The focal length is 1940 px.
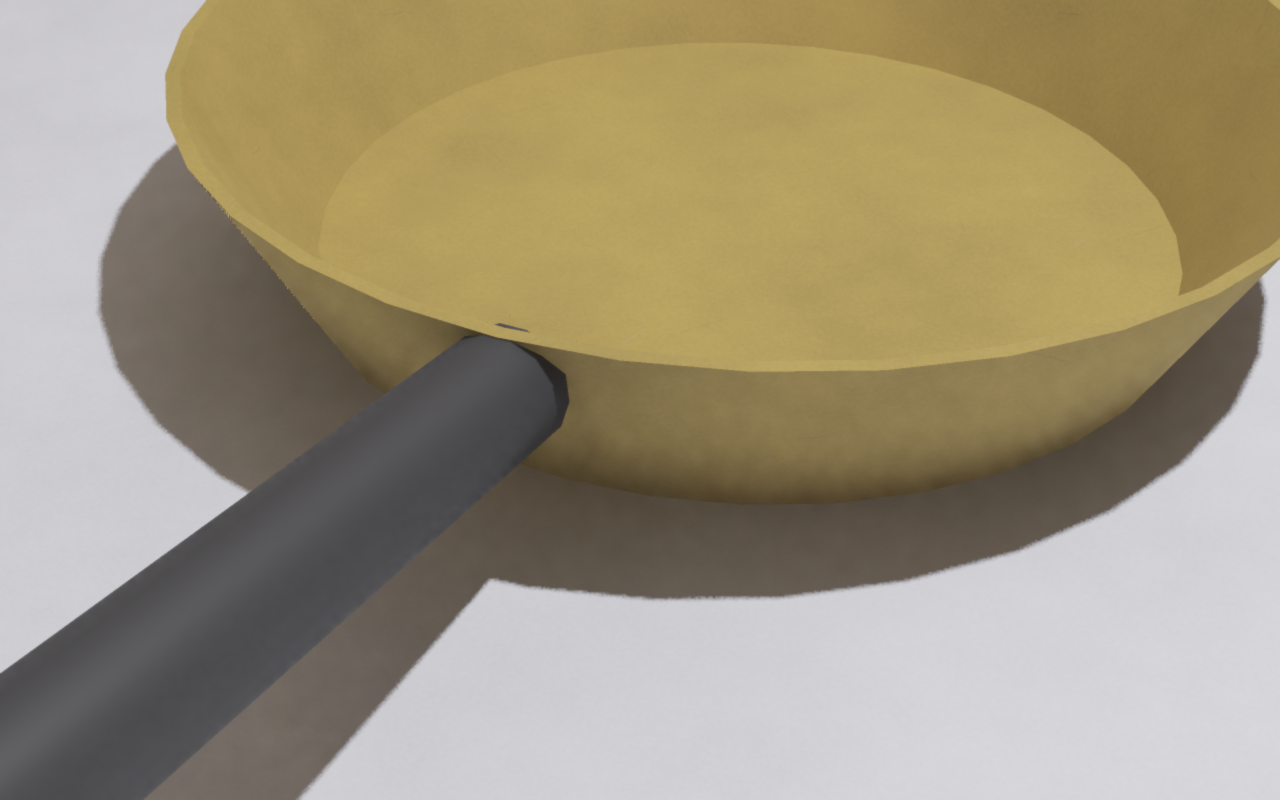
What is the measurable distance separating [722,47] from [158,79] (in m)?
0.143

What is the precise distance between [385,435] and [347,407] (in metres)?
0.098

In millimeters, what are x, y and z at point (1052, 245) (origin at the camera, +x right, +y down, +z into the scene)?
(89, -33, 418)

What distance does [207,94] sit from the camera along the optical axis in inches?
15.64

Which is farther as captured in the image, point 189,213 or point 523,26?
point 523,26

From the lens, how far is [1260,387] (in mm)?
381

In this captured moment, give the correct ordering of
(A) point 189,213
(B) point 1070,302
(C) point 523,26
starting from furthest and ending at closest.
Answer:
1. (C) point 523,26
2. (A) point 189,213
3. (B) point 1070,302

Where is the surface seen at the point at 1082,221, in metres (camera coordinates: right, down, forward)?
(0.097, -0.039, 0.427)

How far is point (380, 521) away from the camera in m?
0.265

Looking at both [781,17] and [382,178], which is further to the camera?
[781,17]

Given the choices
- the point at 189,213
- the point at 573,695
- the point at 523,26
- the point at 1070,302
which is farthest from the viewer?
the point at 523,26

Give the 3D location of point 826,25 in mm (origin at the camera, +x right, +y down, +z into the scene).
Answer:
(48, -96, 499)

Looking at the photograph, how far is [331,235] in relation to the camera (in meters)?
0.419

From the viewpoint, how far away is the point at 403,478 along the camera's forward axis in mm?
272

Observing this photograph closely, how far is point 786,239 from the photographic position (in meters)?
0.419

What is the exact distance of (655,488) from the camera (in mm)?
348

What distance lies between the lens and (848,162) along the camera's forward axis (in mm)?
448

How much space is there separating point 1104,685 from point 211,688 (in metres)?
0.150

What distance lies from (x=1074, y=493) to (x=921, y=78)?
16.5 cm

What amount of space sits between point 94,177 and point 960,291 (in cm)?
19.9

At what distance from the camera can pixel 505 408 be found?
29.9 cm

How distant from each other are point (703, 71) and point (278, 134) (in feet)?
0.386
